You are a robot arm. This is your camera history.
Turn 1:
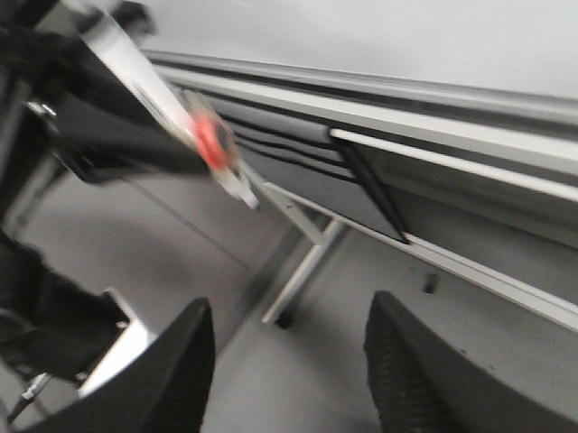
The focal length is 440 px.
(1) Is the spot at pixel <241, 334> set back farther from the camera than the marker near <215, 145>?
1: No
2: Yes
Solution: 2
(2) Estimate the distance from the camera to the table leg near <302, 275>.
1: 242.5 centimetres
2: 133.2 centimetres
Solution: 2
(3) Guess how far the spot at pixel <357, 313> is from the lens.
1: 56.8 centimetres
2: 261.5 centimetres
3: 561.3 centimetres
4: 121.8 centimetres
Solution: 4
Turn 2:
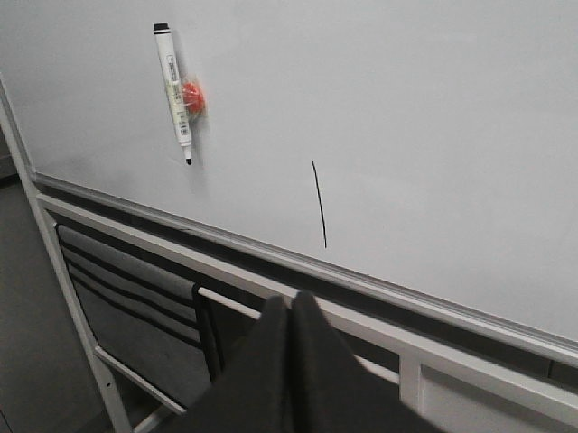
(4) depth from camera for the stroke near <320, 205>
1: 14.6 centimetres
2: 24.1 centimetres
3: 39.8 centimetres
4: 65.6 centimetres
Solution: 3
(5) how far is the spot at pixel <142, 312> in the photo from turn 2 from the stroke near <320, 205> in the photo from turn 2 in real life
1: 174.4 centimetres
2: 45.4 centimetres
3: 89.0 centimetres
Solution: 2
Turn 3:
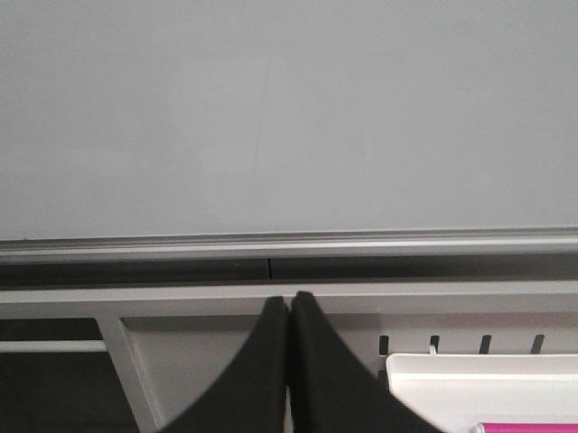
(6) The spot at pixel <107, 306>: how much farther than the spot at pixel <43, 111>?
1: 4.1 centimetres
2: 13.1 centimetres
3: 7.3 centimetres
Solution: 3
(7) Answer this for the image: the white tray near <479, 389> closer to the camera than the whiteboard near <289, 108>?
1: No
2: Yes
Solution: 1
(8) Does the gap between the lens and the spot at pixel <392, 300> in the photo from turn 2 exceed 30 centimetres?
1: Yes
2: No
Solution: 1
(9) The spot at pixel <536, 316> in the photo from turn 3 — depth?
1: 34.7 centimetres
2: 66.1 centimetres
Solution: 1
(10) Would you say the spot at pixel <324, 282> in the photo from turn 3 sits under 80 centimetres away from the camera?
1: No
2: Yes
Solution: 2
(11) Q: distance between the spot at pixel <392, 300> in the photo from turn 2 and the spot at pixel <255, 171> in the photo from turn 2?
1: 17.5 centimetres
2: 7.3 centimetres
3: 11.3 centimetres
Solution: 1
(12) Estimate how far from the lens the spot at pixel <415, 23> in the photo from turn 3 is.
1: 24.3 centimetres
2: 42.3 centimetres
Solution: 1
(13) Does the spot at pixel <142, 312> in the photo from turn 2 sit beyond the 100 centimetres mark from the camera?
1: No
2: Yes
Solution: 1
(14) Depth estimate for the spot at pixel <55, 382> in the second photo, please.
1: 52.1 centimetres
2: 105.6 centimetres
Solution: 2
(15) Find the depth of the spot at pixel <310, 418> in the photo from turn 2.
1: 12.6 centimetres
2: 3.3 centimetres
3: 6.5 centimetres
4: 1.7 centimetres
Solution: 3
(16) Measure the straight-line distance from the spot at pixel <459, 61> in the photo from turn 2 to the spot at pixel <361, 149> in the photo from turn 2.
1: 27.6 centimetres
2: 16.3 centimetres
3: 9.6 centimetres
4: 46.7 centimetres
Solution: 3
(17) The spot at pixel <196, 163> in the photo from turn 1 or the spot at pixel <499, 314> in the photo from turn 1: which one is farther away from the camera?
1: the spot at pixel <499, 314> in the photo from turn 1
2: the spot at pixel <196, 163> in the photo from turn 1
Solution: 1
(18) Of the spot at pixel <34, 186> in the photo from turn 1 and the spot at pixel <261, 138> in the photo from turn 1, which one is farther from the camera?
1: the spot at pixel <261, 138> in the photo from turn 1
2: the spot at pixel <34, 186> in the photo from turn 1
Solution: 1
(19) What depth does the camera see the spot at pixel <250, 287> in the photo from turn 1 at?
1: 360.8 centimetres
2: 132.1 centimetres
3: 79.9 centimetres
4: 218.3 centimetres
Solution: 2
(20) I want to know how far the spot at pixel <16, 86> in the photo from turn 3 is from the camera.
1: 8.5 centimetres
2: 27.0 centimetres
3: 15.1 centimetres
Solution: 2
